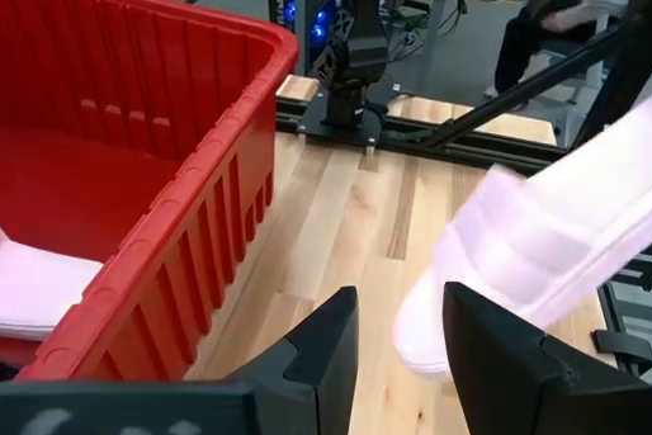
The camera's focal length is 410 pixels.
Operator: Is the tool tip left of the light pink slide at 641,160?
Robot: Yes
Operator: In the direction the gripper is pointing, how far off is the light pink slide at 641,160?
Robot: About 0.155 m, forward only.
